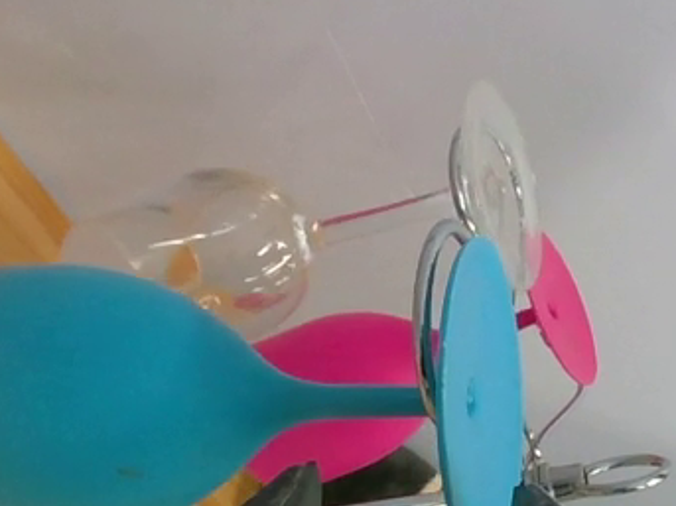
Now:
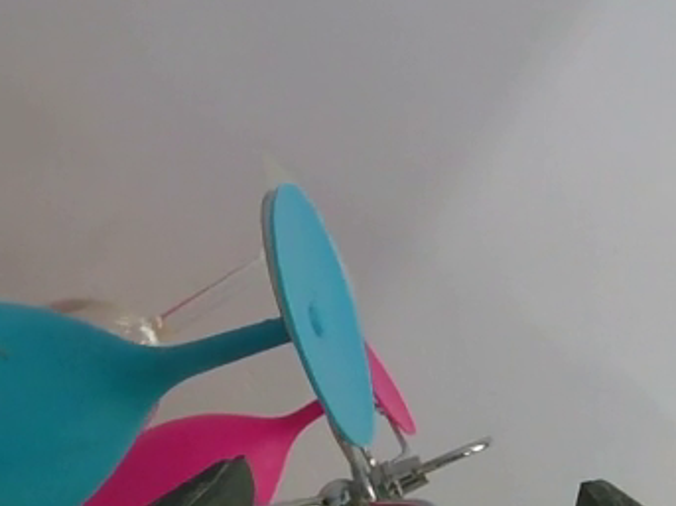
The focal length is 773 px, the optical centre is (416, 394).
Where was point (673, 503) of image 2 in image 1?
out of view
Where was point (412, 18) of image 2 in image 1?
out of view
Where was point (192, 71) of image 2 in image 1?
out of view
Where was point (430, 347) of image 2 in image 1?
[643, 220]
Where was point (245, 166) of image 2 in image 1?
out of view
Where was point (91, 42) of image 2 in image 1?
out of view
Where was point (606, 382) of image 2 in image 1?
out of view
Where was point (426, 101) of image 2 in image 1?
out of view
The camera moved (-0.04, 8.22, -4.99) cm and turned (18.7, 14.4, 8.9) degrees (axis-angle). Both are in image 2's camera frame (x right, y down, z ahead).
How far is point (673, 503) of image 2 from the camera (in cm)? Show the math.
Same point in image 1: out of view, so can't triangulate
Estimated depth ≈ 71.8 cm
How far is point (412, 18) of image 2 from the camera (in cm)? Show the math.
Same point in image 1: out of view, so can't triangulate
Estimated depth ≈ 48.3 cm
